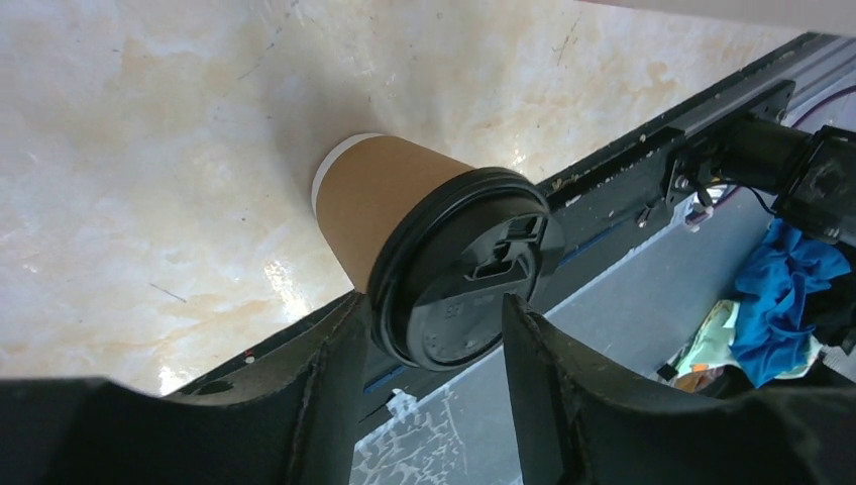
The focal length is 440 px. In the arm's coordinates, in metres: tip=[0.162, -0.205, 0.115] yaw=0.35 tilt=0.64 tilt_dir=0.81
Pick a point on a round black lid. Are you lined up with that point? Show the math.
Round black lid: at (473, 248)
Where the gripper would land if lowered straight down: (433, 297)
Error right in the image ≈ 0.016 m
Error up in the image ≈ 0.015 m
Image right, in the arm's axes = (cos(yaw), sin(yaw)) = (cos(0.35), sin(0.35)) = (0.939, 0.343)
Image up, in the arm's axes = (-sin(yaw), cos(yaw)) = (-0.343, 0.939)
Move = error right * image right + error up * image up = 0.016 * (0.939, 0.343) + 0.015 * (-0.343, 0.939) = (0.010, 0.020) m
New position = tip + move = (0.162, -0.205) + (0.010, 0.020) = (0.172, -0.185) m
Distance to move = sqrt(0.010^2 + 0.020^2) = 0.022 m
Lined up (within 0.02 m)? 0.022 >= 0.02, so no
